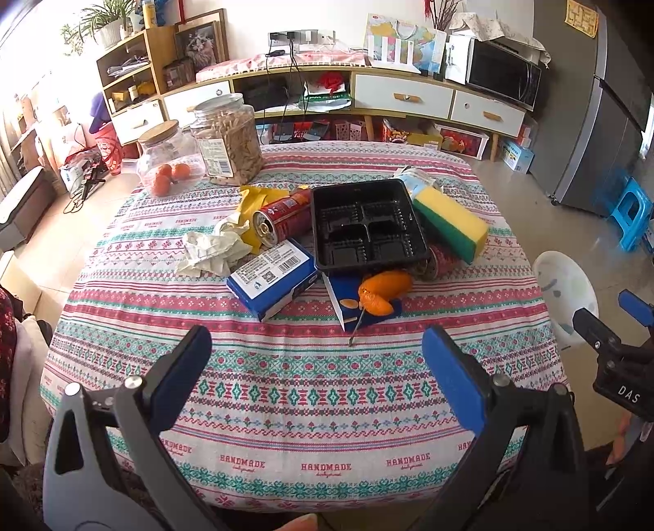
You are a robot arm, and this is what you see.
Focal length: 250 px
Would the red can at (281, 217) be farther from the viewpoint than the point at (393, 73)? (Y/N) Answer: N
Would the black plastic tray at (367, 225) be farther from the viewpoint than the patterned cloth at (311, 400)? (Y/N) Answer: Y
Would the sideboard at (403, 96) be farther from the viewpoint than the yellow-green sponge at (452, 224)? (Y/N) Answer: Y
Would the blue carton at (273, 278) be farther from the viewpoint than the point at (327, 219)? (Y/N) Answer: N
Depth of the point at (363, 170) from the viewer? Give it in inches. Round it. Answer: 17 inches
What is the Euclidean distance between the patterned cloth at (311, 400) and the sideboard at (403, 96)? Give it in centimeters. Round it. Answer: 116 centimeters
